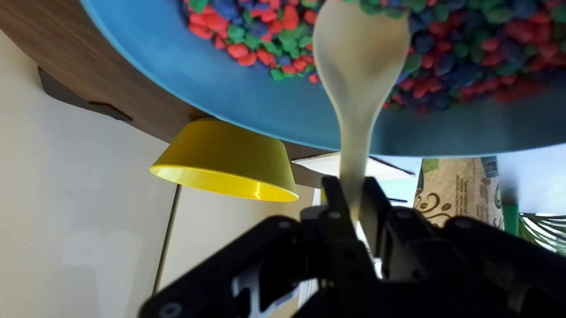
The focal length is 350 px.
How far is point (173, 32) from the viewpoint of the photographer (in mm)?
138

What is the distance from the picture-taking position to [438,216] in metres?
0.295

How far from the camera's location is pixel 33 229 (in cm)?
150.1

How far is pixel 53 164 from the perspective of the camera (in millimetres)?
1560

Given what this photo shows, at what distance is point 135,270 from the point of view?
5.549ft

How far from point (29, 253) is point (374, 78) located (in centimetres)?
179.1

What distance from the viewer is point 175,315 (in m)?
0.081

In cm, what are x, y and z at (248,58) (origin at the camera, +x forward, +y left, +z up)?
(16.5, 1.6, 4.7)

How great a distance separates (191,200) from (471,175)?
1.670 metres

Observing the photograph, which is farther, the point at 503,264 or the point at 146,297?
the point at 146,297

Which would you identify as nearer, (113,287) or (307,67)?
(307,67)

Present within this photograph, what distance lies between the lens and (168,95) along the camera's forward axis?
35.6 centimetres

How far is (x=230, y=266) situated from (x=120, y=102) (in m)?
0.362

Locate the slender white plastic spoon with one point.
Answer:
[356,84]

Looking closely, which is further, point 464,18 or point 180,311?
point 464,18

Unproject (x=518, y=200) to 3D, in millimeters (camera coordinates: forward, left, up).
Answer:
(529, -354, -63)

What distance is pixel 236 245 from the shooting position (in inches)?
4.27

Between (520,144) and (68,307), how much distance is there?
185.9cm
